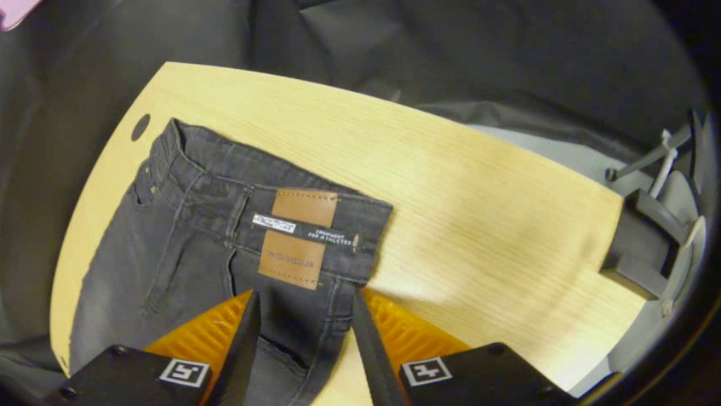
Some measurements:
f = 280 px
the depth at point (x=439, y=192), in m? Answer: 0.153 metres
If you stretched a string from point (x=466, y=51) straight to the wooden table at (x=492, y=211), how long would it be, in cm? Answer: 75.9 centimetres
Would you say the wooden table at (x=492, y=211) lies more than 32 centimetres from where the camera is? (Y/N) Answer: N
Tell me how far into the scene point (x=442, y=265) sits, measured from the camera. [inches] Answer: 5.6 inches
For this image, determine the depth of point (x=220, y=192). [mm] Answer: 184 millimetres
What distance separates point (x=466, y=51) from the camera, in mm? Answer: 651 millimetres
